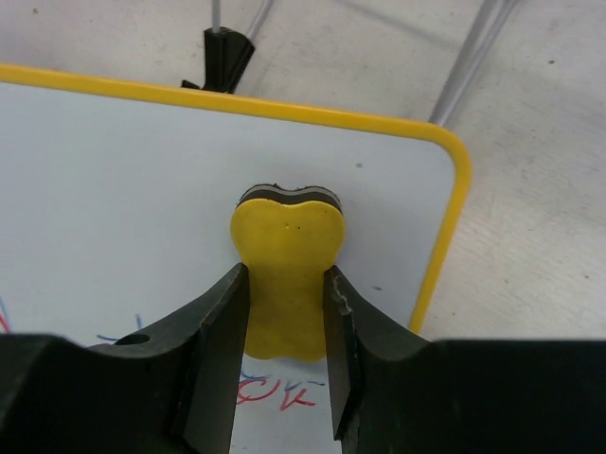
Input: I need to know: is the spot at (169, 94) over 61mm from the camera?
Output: Yes
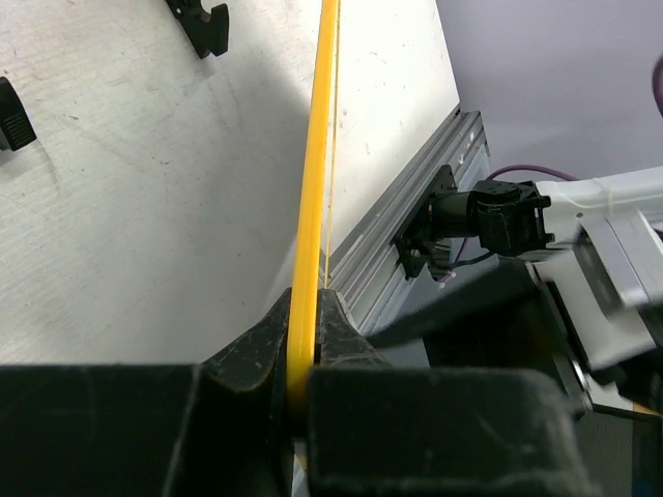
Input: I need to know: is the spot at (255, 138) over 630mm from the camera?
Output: No
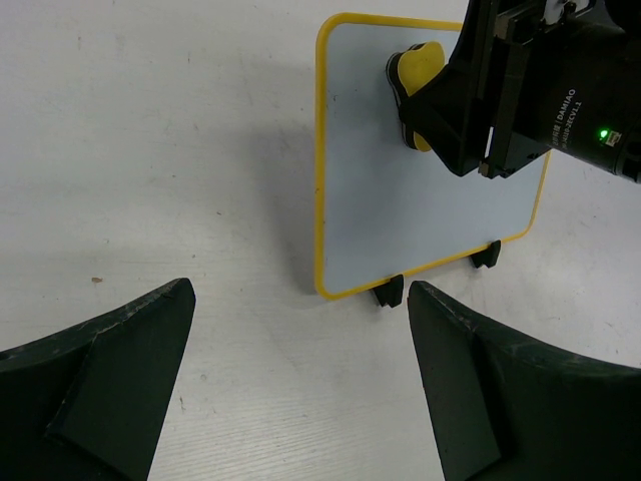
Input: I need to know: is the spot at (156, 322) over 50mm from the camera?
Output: Yes
